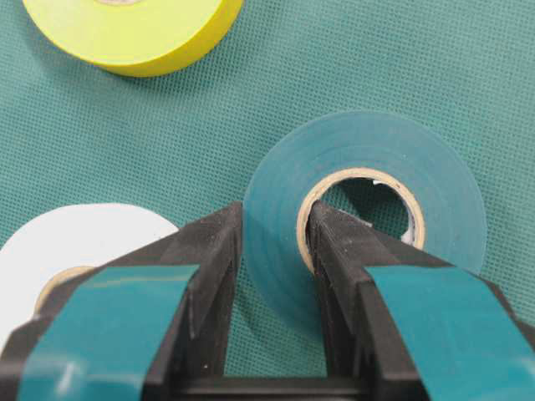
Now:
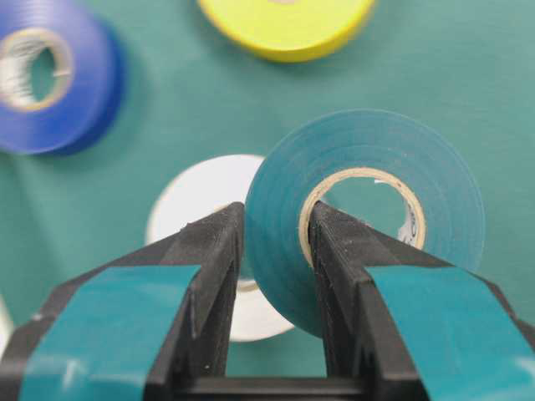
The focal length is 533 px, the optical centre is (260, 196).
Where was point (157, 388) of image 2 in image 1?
on the gripper
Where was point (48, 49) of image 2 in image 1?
out of view
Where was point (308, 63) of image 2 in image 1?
[172, 75]
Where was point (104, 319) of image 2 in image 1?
on the gripper
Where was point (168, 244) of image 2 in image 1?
on the gripper
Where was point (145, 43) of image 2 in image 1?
out of view
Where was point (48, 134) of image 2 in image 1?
out of view
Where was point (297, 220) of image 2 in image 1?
moved
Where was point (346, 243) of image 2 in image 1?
on the gripper
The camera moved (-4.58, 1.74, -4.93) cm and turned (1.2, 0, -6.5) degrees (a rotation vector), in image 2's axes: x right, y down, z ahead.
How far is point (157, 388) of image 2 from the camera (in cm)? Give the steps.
Same point in image 1: it moves with the camera, so can't triangulate
Depth by eye ≈ 6.5 cm
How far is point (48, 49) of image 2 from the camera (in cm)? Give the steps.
Same point in image 1: out of view, so can't triangulate
Depth by eye ≈ 25.2 cm
